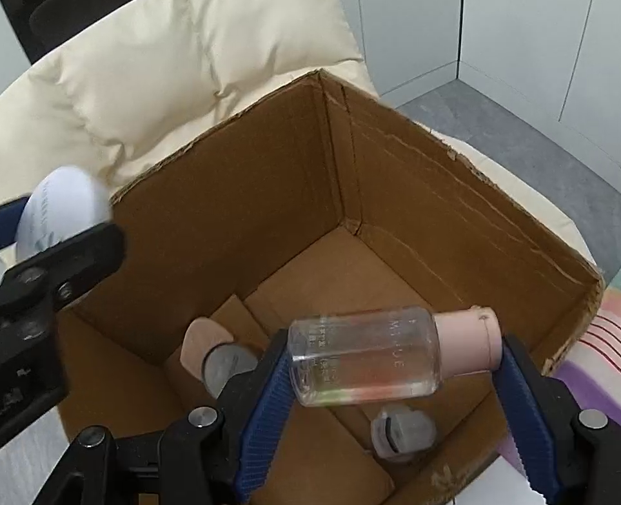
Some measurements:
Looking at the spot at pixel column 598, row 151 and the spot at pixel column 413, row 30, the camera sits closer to the spot at pixel column 598, row 151.
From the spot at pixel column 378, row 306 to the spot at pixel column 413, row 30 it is 93.6 cm.
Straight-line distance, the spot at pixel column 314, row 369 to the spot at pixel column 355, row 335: 1.5 cm.
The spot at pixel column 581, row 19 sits 66.0 cm from the camera.
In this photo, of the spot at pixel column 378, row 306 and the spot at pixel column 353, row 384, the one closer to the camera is the spot at pixel column 353, row 384.
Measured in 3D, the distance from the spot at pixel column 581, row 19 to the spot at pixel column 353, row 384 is 102.0 cm.
